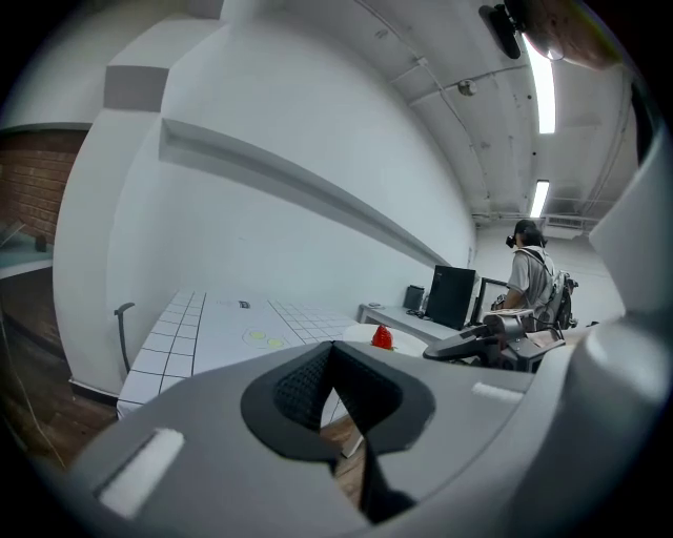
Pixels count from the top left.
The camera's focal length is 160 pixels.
### Please compare the point at 207,342 and the point at 217,235 and say which is nearer to the camera.
A) the point at 217,235
B) the point at 207,342
B

### Tell me: the point at 205,168 or the point at 439,321, which is nearer the camera?
A) the point at 205,168
B) the point at 439,321
A

### Pick the farther one: the point at 473,192 or the point at 313,274.
A) the point at 313,274
B) the point at 473,192
B

### Depth to the point at 304,170, please.
A) 134.8 cm
B) 73.3 cm
B

